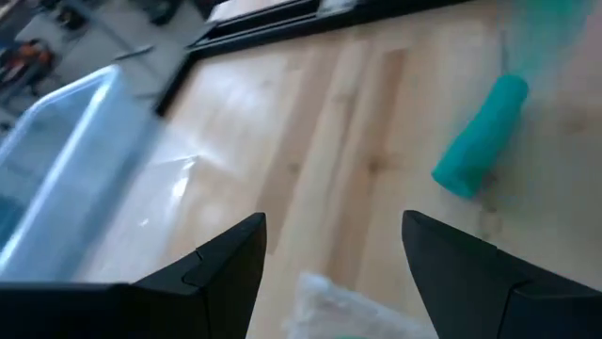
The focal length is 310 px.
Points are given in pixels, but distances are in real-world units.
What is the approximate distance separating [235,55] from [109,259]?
1.208 feet

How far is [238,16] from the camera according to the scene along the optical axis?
55.8 centimetres

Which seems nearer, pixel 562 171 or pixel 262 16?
pixel 562 171

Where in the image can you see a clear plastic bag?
(329,301)

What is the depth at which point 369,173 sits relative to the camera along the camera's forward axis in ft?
0.952

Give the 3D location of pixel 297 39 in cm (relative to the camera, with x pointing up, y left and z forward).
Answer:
(20.1, 0.8, 46.1)

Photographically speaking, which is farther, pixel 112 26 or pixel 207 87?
pixel 112 26

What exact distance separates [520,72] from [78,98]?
48.4 cm

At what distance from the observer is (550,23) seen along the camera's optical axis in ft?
0.928

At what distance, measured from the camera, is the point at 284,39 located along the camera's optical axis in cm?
47.4

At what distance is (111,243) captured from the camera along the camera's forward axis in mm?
325

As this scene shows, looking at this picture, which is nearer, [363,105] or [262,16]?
[363,105]

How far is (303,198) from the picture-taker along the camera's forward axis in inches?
12.20

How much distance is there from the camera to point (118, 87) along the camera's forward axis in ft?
1.045

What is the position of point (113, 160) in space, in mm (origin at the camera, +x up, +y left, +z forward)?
(12, 196, 312)

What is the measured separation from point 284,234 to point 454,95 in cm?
21.2

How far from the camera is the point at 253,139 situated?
0.392m

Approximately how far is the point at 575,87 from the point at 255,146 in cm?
31.5
